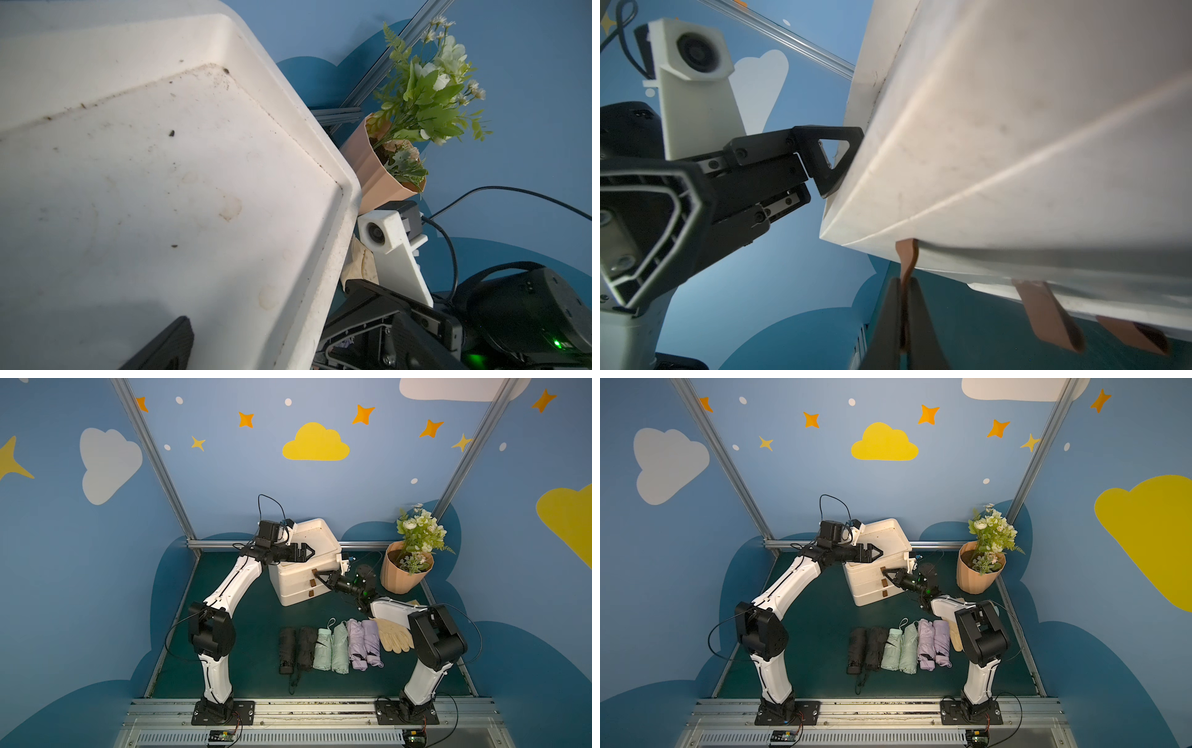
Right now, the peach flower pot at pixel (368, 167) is 14.5 in from the gripper tips.
